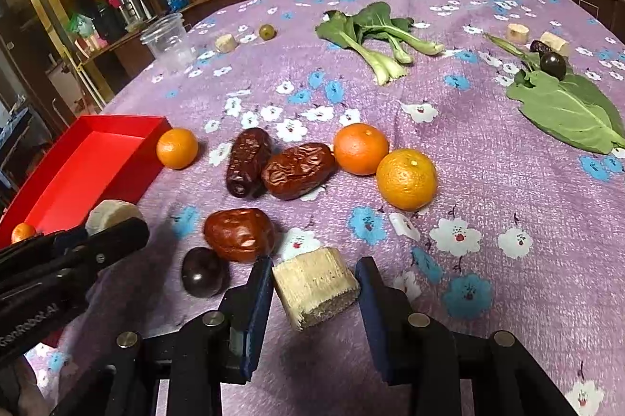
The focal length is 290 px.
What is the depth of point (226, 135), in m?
0.25
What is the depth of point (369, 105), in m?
0.20
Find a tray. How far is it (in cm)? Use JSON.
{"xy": [103, 156], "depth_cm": 28.7}
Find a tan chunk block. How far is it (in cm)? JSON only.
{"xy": [315, 285], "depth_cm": 10.2}
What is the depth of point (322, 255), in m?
0.11
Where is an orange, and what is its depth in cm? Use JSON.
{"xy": [407, 178], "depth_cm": 14.0}
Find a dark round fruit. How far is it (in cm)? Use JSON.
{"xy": [203, 270], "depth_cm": 14.1}
